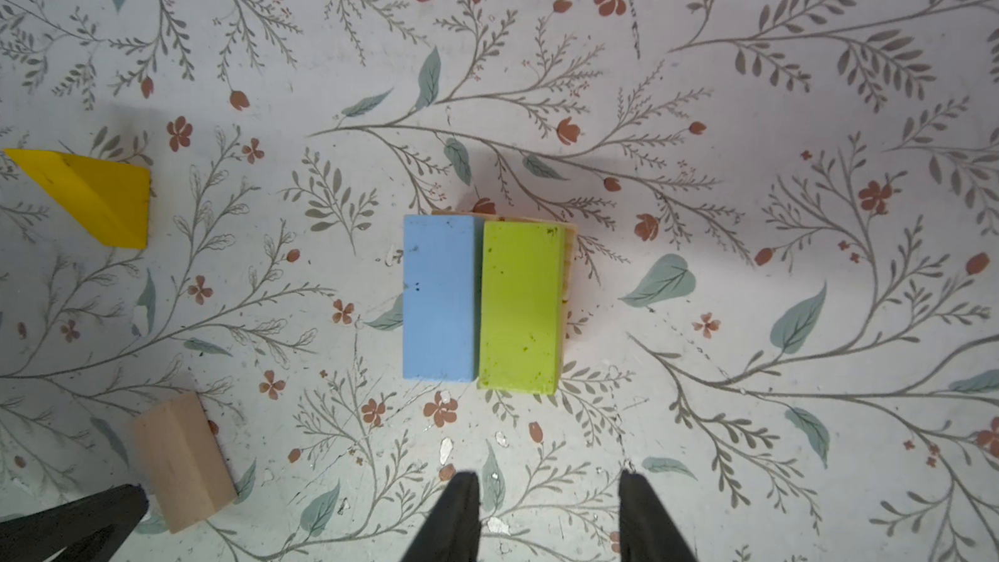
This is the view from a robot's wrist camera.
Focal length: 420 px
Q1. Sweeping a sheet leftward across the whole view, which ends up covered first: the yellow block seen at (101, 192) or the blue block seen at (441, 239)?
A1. the blue block

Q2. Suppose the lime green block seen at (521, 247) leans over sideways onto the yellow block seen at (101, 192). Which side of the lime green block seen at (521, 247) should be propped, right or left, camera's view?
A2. left

